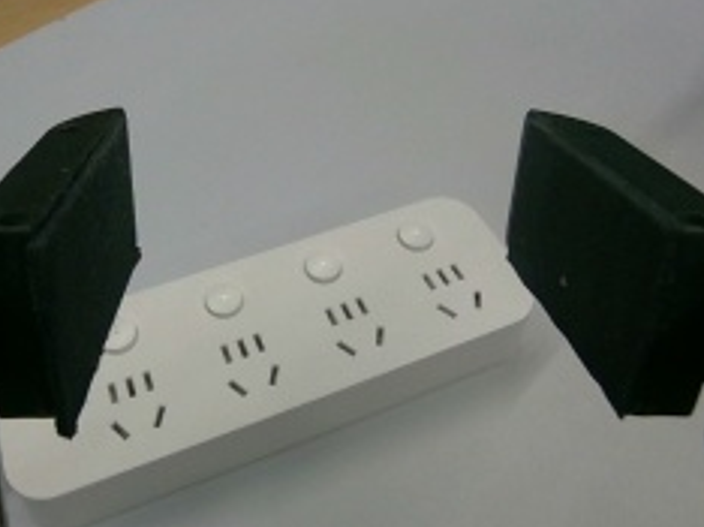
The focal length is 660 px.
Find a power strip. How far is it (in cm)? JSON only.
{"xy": [269, 347], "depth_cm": 24.2}
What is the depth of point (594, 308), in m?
0.088
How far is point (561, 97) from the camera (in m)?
0.381
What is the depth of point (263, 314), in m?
0.252
